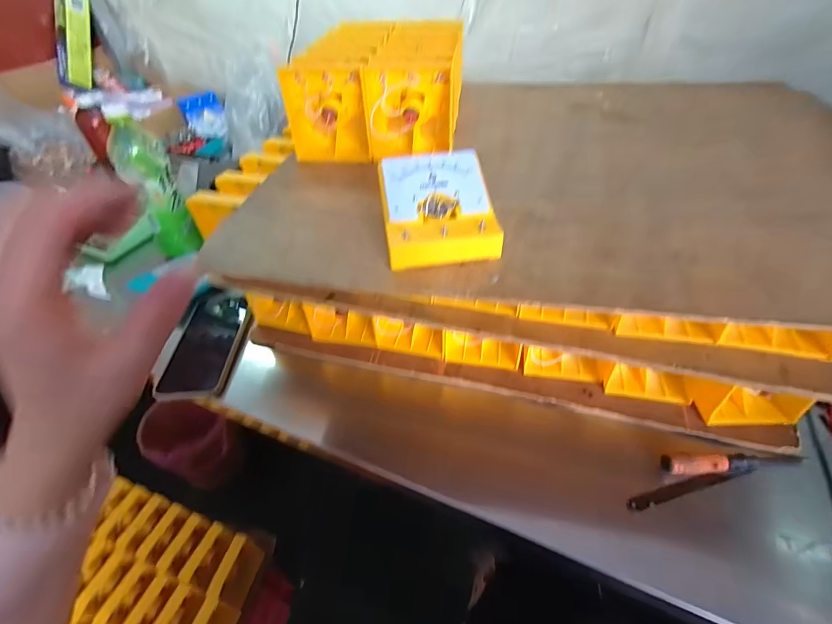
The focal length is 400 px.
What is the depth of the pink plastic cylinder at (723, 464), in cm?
36.1
